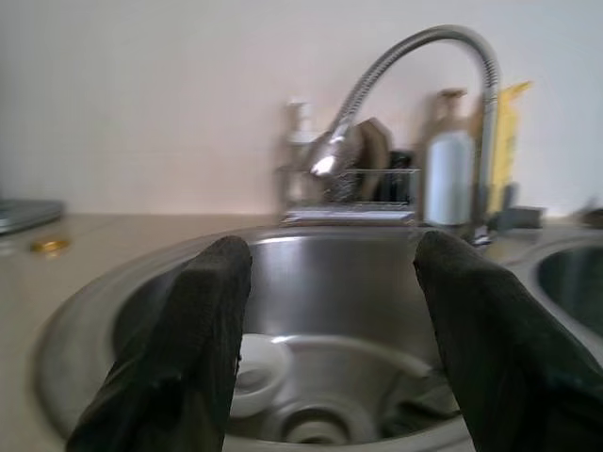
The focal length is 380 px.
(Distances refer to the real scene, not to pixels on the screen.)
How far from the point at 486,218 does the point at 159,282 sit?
39.6cm

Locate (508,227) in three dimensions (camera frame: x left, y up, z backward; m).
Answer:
(-0.290, -0.009, -0.536)

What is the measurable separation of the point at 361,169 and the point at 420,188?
9.4 centimetres

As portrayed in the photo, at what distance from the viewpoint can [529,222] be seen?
1.758 ft

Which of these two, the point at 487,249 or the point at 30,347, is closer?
the point at 30,347

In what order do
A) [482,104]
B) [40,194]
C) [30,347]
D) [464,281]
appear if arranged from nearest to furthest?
[464,281], [30,347], [482,104], [40,194]

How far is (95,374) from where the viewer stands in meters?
0.245

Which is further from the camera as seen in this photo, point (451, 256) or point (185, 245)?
point (185, 245)

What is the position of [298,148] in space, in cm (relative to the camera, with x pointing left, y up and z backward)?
(0.5, 10.8, -56.9)

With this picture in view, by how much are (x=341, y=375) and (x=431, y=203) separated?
0.265m

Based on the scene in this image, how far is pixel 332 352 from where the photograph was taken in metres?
0.522

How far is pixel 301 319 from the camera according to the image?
54.1cm

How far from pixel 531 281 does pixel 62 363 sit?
0.413 m

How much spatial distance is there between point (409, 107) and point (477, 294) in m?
0.537

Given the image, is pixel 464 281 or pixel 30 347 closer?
pixel 464 281

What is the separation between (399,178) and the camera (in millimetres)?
541

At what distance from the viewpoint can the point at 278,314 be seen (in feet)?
1.770

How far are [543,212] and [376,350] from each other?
32.0 centimetres

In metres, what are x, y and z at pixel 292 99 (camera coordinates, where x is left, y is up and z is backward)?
(0.014, 0.184, -0.579)

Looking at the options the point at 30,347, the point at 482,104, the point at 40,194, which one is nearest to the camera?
the point at 30,347

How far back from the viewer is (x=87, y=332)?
299mm

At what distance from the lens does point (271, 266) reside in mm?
537

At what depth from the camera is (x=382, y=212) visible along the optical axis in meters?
0.550
